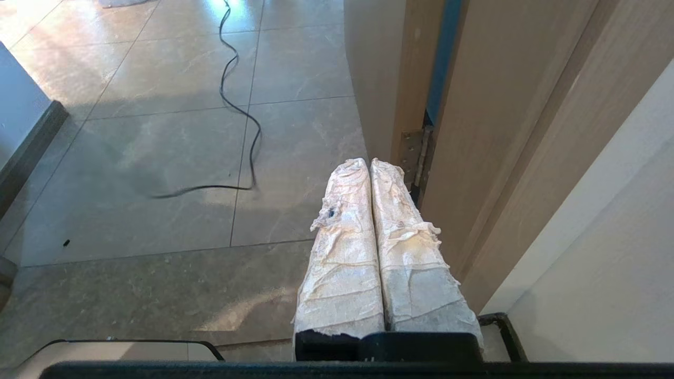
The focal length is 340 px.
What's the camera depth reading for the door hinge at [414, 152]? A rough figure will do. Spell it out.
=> Six hundred ninety-eight millimetres.
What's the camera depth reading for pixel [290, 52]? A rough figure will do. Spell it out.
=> One thousand five hundred ten millimetres.
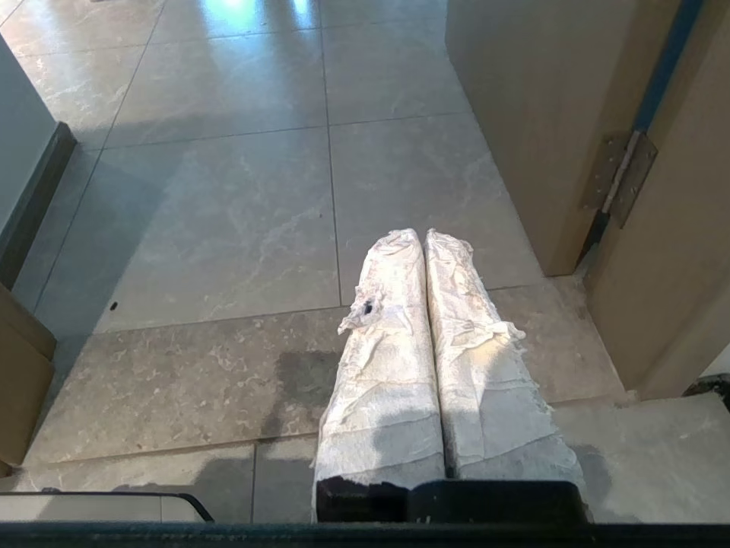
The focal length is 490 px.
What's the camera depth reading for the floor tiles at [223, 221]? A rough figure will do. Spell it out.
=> One thousand one hundred eight millimetres.
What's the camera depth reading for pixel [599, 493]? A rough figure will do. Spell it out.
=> Seven hundred four millimetres.
